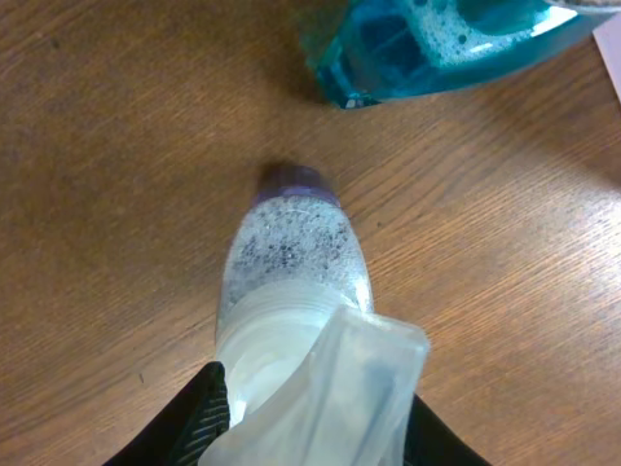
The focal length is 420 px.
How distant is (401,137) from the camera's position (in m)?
0.212

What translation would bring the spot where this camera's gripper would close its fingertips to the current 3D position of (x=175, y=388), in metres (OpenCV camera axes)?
(-0.076, 0.057, 0.148)

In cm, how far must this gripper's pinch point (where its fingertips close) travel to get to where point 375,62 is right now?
7.1

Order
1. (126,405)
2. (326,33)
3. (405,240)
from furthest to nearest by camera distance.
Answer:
(126,405) → (405,240) → (326,33)

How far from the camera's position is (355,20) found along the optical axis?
84 mm

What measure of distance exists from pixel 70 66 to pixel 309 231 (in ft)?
0.487

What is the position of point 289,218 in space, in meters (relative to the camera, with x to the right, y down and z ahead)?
(-0.008, -0.005, 0.152)

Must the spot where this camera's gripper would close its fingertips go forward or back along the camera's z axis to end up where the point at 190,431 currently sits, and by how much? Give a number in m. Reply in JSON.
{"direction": "back", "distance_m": 0.030}

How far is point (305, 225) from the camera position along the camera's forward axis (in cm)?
15.1

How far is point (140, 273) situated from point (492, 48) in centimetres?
20.2

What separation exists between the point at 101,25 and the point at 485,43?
0.187m

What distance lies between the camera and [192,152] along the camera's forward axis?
210 mm

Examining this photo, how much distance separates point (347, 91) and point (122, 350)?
18.6cm

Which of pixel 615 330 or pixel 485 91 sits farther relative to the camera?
pixel 615 330

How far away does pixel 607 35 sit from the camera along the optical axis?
0.194m

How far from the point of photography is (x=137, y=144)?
0.683ft

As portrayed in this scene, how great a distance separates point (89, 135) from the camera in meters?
0.206

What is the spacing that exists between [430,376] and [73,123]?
0.236 metres

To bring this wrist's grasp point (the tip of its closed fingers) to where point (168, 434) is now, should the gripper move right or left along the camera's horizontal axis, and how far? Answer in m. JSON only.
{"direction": "left", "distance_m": 0.018}

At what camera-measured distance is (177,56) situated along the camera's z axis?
0.652ft

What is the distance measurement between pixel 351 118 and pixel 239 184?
0.213 ft

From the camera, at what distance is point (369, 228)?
22.3 cm

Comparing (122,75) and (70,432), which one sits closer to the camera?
(122,75)

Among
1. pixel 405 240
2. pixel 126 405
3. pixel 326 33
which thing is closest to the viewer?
pixel 326 33

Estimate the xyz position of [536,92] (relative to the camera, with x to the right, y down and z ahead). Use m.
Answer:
(0.111, -0.069, 0.208)

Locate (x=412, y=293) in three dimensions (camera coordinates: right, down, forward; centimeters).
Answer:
(5.6, 3.3, 23.2)

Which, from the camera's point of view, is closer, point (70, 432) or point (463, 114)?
point (463, 114)
